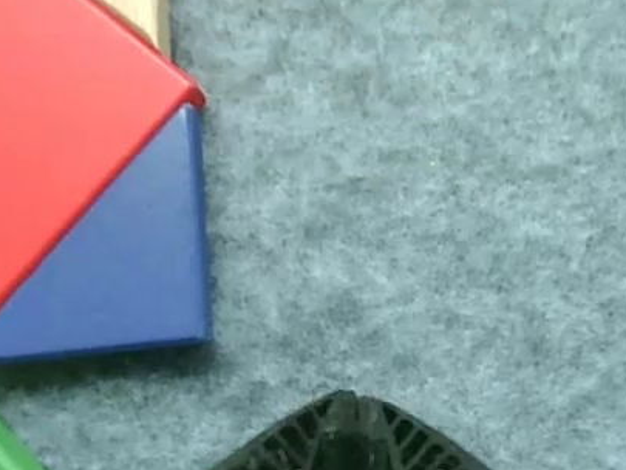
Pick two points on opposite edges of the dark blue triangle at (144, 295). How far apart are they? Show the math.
Actual size ≈ 3.2 cm
Edge pixels: (71, 230), (196, 342)
Size in pixels = √((196 - 71)² + (342 - 230)²) = 168 px
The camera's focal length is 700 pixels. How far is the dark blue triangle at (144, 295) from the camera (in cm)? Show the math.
Distance = focal length · actual size / size in pixels = 700 · 3.2 / 168 = 13.3 cm
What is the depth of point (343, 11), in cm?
14.6
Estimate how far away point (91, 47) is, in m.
0.135
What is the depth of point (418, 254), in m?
0.138
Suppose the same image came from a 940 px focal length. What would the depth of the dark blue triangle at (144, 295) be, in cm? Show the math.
Distance = focal length · actual size / size in pixels = 940 · 3.2 / 168 = 17.9 cm
